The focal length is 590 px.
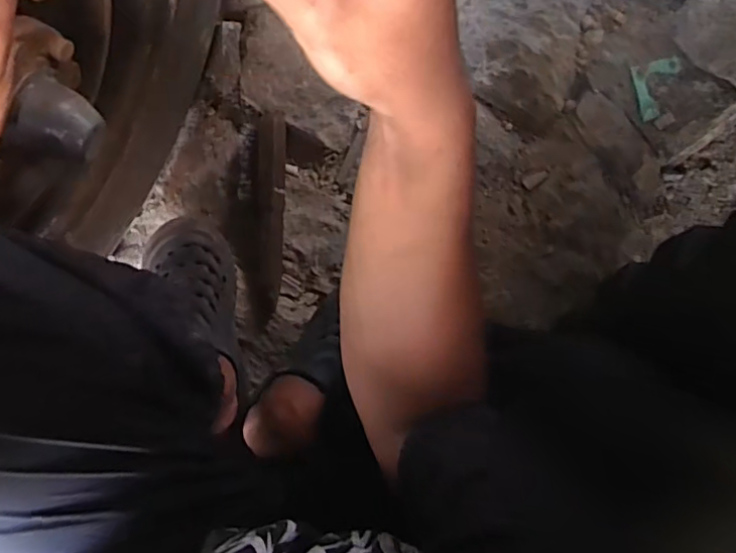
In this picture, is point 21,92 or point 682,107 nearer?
point 21,92

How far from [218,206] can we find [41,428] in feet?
1.406

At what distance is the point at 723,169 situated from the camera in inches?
29.58

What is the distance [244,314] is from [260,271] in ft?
0.194

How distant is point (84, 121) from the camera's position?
1.317ft

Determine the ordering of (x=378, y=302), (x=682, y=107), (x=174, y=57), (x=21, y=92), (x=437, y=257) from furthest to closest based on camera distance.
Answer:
(x=682, y=107)
(x=174, y=57)
(x=21, y=92)
(x=378, y=302)
(x=437, y=257)

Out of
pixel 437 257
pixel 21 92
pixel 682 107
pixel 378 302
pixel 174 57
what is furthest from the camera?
pixel 682 107

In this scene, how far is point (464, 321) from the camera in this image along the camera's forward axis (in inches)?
13.79

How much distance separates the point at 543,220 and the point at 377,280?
48.4cm

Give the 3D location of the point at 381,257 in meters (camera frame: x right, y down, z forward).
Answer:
(0.008, -0.010, 0.324)

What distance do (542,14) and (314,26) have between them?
24.15 inches

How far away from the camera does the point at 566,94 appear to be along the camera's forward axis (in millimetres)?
757

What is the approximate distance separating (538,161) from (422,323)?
493mm

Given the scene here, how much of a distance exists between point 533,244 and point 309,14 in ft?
1.972

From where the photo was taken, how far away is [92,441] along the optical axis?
15.07 inches

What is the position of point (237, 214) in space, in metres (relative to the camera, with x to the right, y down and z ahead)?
(-0.164, -0.078, 0.736)

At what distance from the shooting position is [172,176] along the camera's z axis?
753 mm

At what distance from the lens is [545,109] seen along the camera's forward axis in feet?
2.403

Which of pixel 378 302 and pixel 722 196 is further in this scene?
pixel 722 196

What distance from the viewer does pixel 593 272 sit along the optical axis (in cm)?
75.4

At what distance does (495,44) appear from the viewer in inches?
28.83

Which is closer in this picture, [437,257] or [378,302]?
[437,257]

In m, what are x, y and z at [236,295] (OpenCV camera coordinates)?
(-0.164, 0.023, 0.733)
